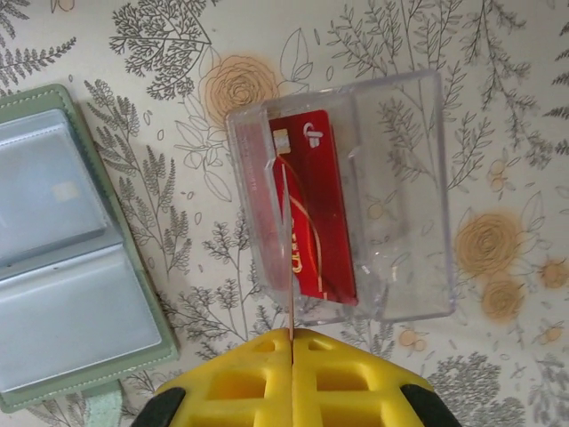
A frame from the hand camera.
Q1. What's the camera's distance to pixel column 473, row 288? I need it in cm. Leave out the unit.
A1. 22.2

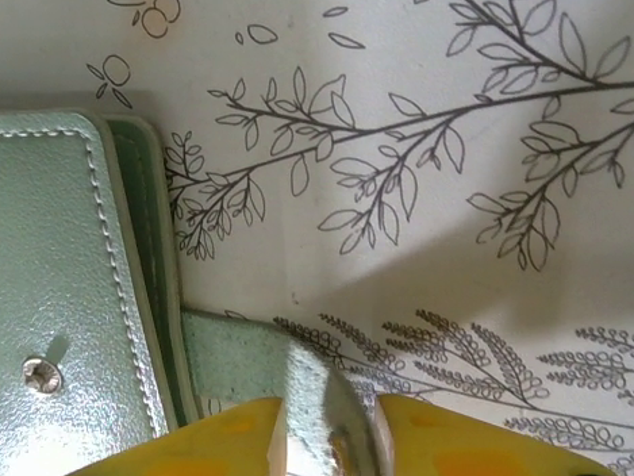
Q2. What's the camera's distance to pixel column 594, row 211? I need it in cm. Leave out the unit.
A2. 7.5

